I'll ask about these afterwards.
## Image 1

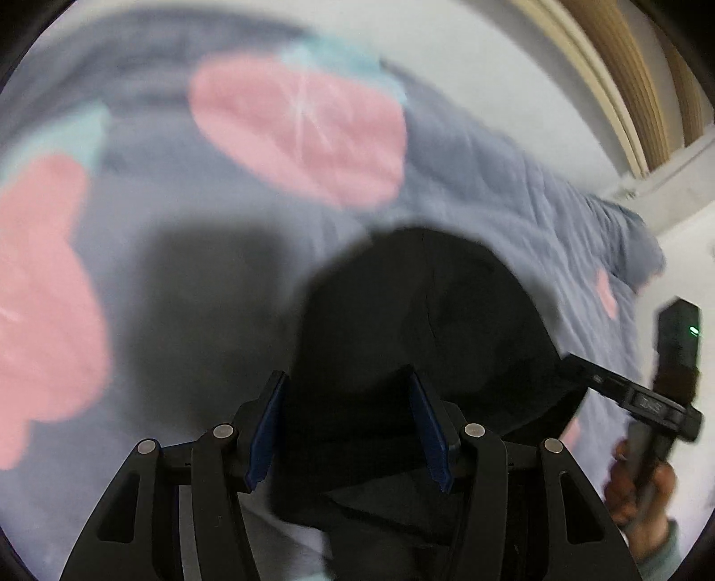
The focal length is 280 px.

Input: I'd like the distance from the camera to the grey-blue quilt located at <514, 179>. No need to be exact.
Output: It's roughly 306 mm from the lens.
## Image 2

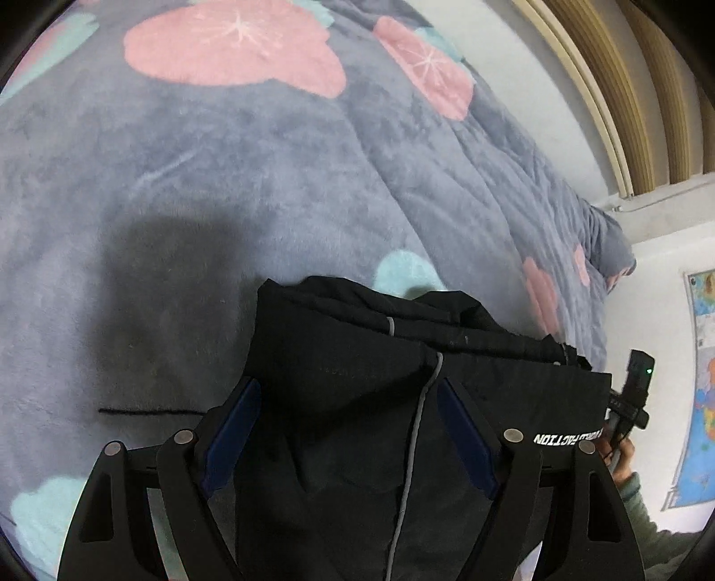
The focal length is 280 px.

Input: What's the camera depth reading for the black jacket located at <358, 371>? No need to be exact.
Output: Estimated at 128 mm.
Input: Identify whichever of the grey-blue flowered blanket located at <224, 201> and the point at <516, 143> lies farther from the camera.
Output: The point at <516, 143> is deeper.
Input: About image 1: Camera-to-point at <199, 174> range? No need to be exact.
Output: 153 mm, roughly.
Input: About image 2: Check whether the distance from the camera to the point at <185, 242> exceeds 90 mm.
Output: yes
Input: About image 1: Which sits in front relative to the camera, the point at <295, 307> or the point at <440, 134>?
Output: It's the point at <295, 307>.
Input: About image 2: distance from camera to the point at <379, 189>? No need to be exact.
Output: 217 mm.
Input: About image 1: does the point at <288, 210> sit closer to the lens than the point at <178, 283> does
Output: no
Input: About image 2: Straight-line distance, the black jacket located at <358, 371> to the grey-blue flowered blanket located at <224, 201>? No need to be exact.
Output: Around 121 mm.
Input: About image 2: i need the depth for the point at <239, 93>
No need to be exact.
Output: Depth: 148 mm.
